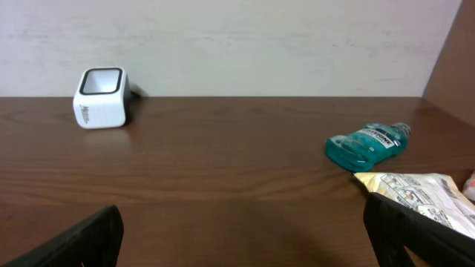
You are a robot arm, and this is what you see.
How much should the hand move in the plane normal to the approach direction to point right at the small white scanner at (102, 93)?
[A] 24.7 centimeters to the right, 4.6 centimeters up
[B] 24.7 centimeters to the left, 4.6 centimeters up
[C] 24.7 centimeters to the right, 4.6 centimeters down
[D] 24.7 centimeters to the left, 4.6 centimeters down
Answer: D
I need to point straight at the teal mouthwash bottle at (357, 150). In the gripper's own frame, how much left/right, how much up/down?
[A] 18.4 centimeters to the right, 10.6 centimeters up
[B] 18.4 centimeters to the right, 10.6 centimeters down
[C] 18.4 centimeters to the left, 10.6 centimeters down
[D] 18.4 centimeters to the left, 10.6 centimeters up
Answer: B
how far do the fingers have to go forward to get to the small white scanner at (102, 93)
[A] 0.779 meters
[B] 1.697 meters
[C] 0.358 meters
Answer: C
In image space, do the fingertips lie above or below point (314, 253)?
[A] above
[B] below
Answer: A
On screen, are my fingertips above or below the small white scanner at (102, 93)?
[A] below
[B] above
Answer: A
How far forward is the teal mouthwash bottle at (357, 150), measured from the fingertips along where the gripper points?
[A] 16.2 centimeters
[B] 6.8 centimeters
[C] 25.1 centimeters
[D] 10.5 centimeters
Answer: C
